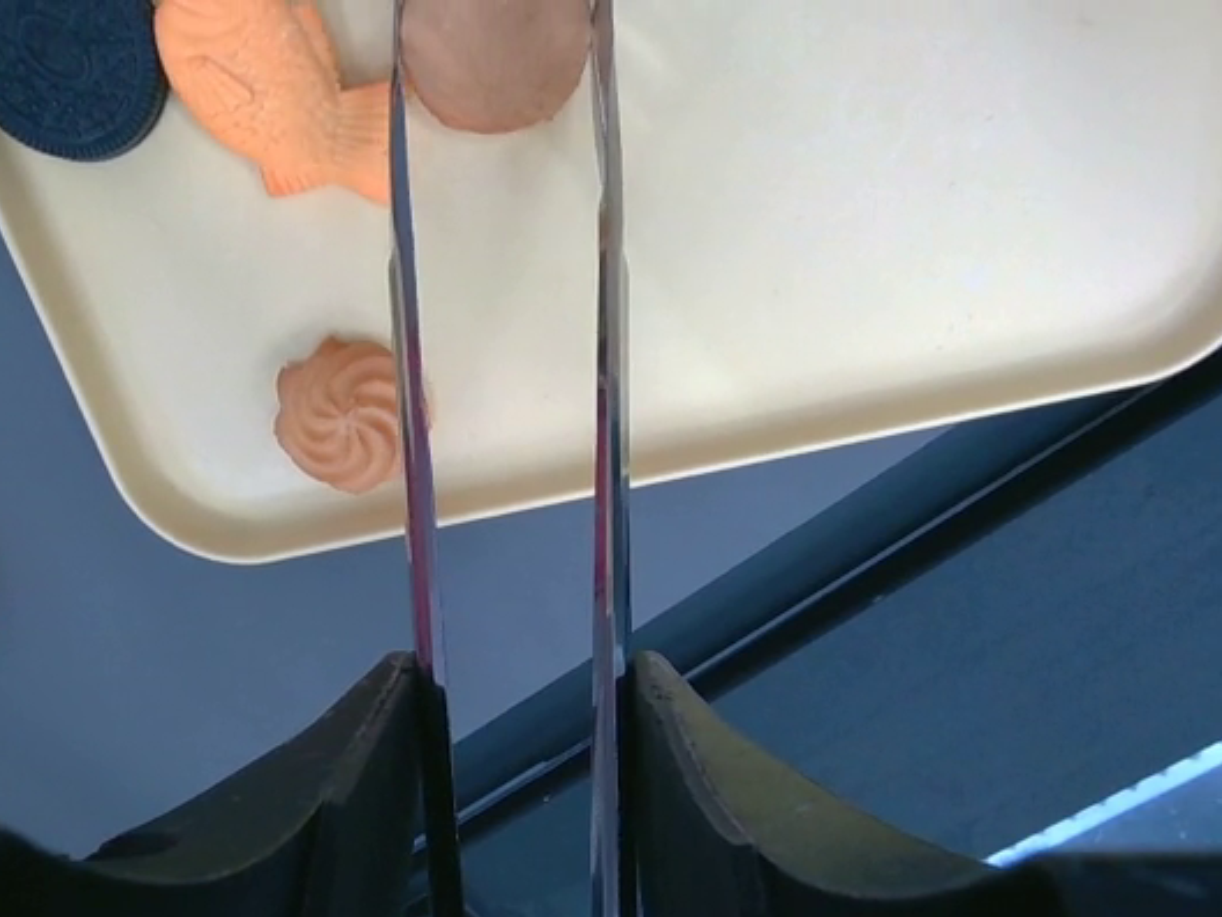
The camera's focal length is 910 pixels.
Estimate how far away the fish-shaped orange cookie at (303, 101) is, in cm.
20.5
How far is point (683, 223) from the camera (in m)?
0.23
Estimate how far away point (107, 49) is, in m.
0.20
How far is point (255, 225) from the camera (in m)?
0.23
